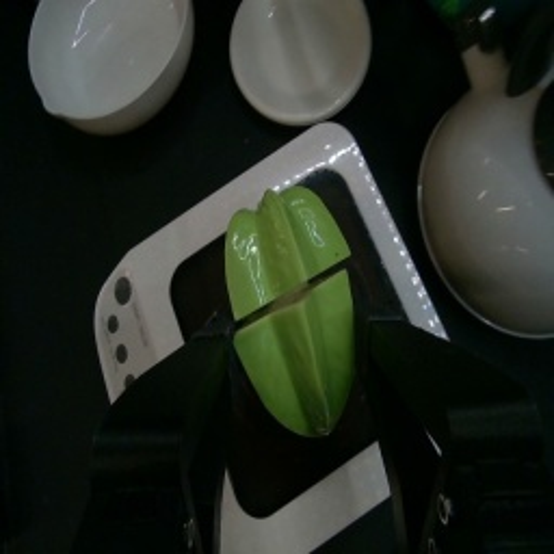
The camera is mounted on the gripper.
I'd like the distance from the camera to the round white pot at column 503, row 198.

6.3 inches

Any idea how far the spot at column 304, row 163 is from the round white pot at column 503, row 198?

4.1 inches

What distance is the spot at column 141, row 165 from the camera at?

9.7 inches

Estimate the distance between the camera and the spot at column 271, row 37.

9.7 inches

The spot at column 239, row 487 to the spot at column 185, row 230, how far?

4.4 inches

From where this photo was taken, how far away is the spot at column 185, row 230?

8.0 inches

Length of the straight line joining the spot at column 427, row 241 and the spot at column 485, row 94?

2.5 inches

